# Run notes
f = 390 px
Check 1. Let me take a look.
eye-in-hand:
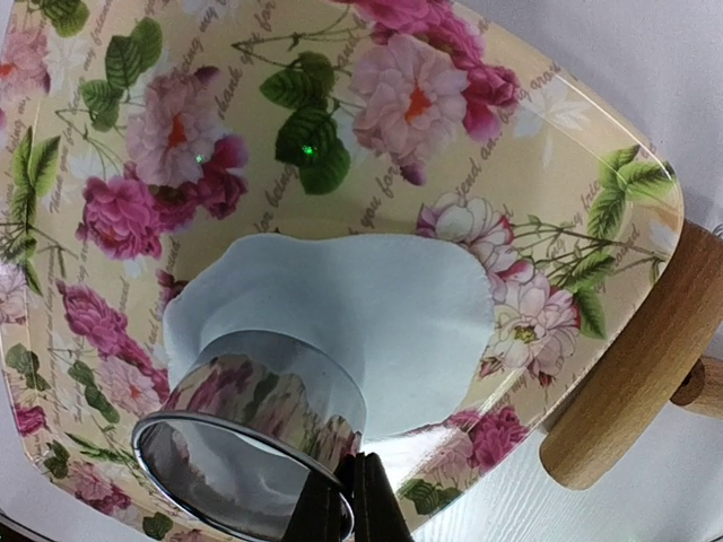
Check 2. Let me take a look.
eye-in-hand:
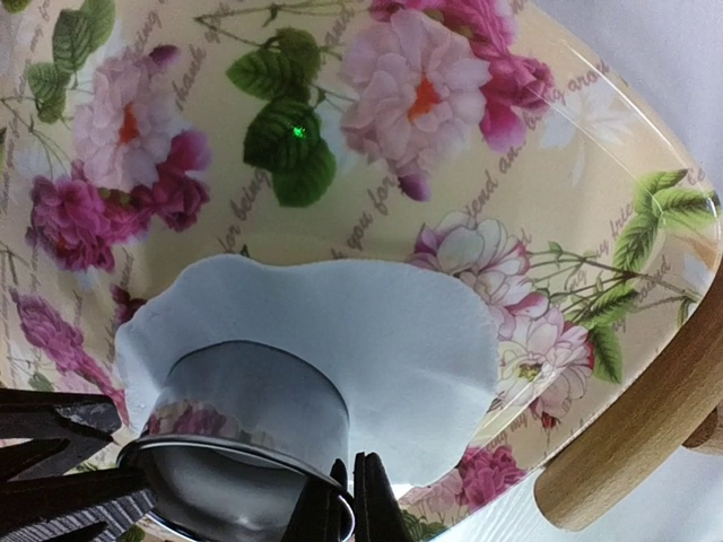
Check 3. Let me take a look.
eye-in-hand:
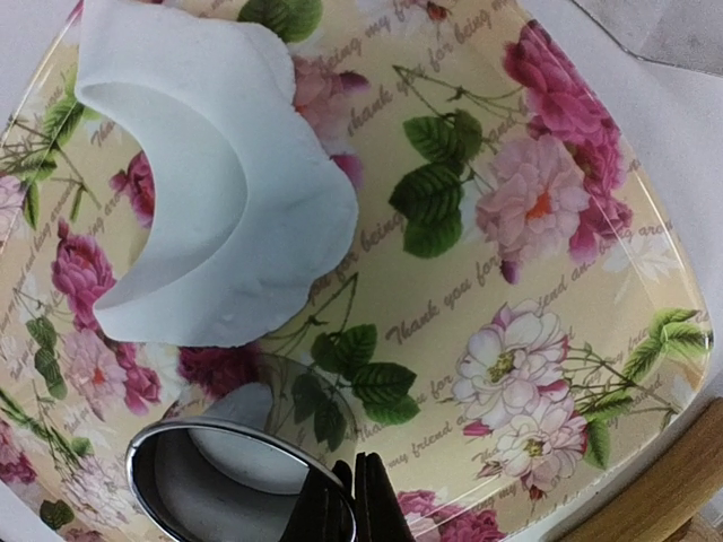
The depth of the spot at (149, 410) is 0.115 meters.
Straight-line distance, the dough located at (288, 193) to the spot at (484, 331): 0.062 meters.
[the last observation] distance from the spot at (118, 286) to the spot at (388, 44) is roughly 0.095 meters
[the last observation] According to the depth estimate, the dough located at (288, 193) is 0.084 meters from the camera.
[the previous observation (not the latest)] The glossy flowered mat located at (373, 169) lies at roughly 0.080 meters from the camera.
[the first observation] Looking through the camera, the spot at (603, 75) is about 0.085 meters away.
